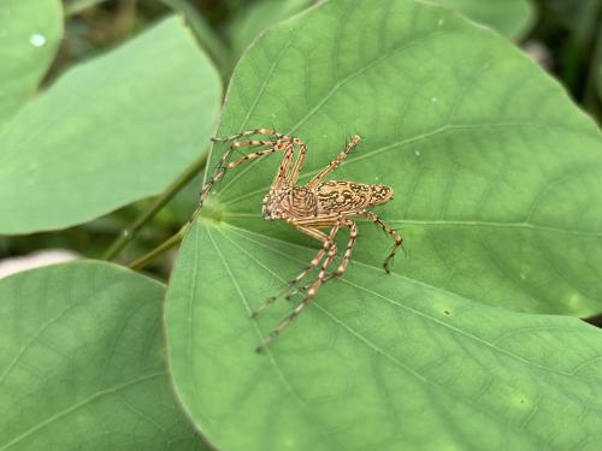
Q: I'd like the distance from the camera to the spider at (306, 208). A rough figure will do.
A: about 11 cm
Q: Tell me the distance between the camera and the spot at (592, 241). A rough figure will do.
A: about 10 cm
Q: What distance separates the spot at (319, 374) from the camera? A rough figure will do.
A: about 9 cm
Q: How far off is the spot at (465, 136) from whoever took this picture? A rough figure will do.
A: about 11 cm
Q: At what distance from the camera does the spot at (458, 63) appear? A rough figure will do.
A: about 11 cm
